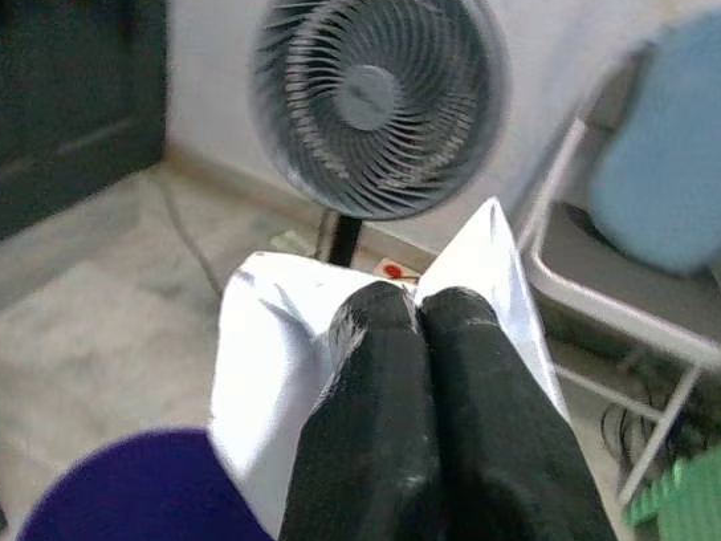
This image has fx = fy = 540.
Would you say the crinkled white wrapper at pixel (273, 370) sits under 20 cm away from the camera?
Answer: Yes.
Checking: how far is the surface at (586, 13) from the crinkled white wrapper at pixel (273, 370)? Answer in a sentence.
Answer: Between the surface at (586, 13) and the crinkled white wrapper at pixel (273, 370), the distance is 112.1 cm.
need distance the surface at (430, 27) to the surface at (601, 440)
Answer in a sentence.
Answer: As the crow flies, the surface at (430, 27) to the surface at (601, 440) is 93.9 cm.
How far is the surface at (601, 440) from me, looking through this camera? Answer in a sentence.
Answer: From where the picture was taken, the surface at (601, 440) is about 109.4 cm away.
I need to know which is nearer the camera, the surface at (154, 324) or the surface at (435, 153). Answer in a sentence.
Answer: Checking the surface at (154, 324) against the surface at (435, 153), the one with less depth is the surface at (435, 153).
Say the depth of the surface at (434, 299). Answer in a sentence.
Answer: In this image, the depth of the surface at (434, 299) is roughly 9.4 cm.
